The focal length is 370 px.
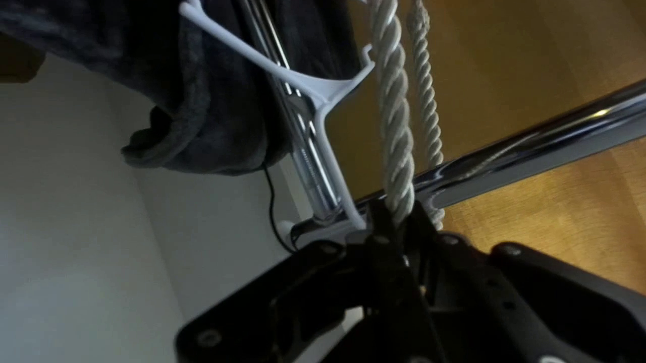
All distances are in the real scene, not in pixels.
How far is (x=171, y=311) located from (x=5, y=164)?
0.700 metres

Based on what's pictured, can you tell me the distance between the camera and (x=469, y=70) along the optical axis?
754mm

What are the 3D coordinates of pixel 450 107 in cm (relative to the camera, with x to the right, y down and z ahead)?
(26.2, -15.9, 77.3)

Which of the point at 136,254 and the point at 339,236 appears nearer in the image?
the point at 339,236

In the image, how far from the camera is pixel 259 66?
25.0cm

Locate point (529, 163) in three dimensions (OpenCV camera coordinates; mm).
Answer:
(105, -10, 190)

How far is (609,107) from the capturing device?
0.581ft

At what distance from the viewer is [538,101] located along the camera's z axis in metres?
0.686

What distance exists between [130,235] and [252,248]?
47.6 centimetres

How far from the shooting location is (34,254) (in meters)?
1.067

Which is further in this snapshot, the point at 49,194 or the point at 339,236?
the point at 49,194

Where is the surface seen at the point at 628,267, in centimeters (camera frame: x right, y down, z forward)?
(54.3, 15.2, 66.5)

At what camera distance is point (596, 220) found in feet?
2.232

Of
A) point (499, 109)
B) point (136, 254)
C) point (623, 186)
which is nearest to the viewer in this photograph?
point (623, 186)

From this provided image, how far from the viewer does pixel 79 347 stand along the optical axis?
1.079 metres

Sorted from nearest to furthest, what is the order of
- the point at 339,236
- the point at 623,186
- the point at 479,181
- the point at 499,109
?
the point at 479,181 → the point at 339,236 → the point at 623,186 → the point at 499,109

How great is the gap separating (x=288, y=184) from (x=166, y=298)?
689mm

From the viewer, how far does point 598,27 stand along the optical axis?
2.027 ft

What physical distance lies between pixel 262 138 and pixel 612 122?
8.05 inches

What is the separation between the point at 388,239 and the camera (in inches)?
5.00

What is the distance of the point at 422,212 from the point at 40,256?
4.209 ft

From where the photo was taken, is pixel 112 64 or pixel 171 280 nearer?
pixel 112 64

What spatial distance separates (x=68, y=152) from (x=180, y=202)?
395mm
